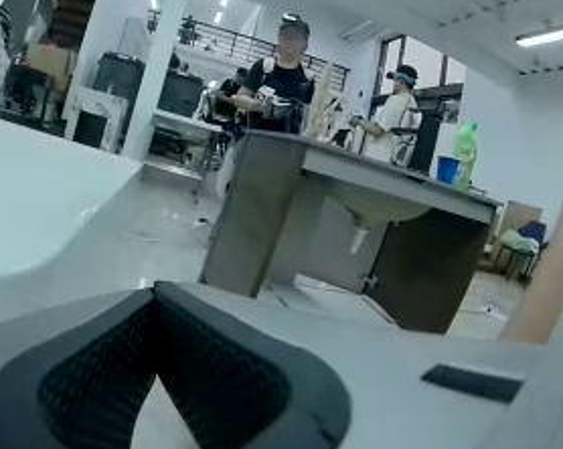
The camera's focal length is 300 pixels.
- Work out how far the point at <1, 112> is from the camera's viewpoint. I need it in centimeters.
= 203.6
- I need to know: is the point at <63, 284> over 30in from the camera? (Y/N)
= N.
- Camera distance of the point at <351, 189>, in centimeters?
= 93.1
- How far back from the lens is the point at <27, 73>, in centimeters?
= 193.2
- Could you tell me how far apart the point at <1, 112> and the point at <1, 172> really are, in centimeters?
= 305.5
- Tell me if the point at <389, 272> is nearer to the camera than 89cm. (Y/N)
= N.
